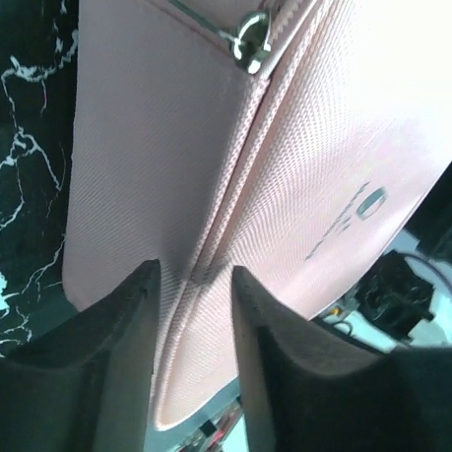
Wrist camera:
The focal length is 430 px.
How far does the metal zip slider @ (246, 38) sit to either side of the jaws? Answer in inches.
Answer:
Roughly 0.5 in right.
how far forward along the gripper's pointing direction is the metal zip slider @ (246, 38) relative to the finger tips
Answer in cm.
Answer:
Close to 1.6 cm.
